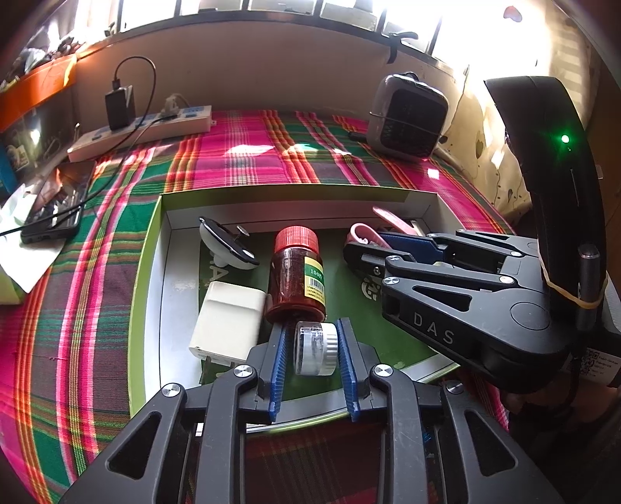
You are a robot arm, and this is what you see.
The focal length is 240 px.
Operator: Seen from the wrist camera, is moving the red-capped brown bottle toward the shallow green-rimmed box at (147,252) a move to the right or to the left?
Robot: Left.
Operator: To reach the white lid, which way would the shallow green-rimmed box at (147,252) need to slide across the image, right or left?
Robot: Right.
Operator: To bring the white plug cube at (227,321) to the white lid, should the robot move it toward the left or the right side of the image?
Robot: Right.
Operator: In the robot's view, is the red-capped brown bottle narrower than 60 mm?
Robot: Yes.
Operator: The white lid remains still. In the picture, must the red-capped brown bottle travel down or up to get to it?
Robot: Down.
